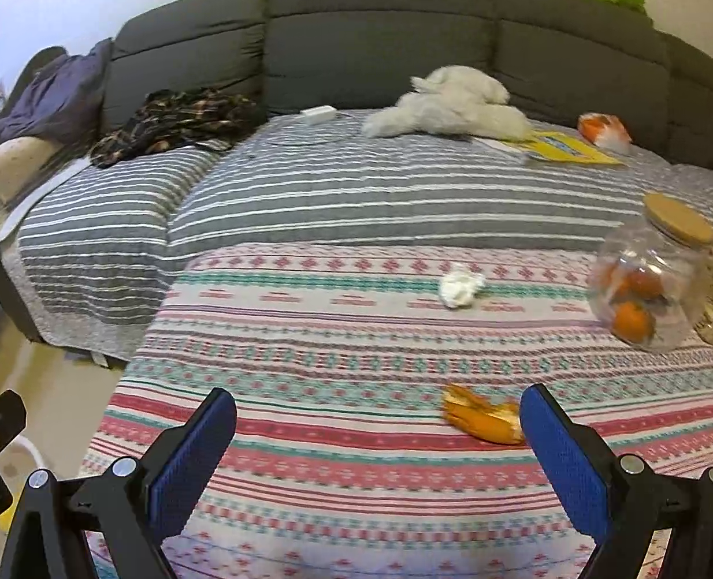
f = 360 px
the spot at pixel x=549, y=341 distance from viewpoint (cm) ... 28
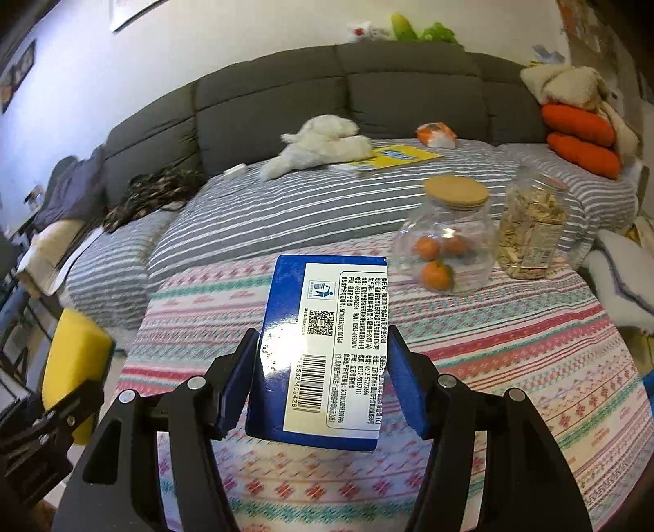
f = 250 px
the spot at pixel x=292, y=152 distance from viewpoint (cm) ... 56
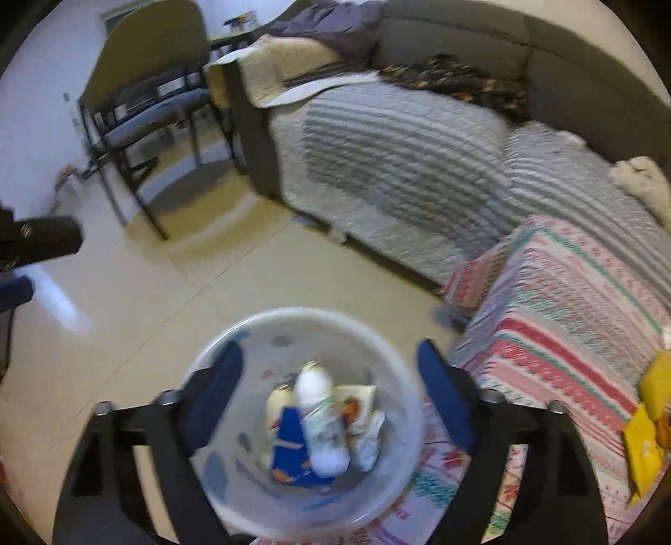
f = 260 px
the spot at pixel x=384, y=324 distance from viewpoint (cm) ... 54
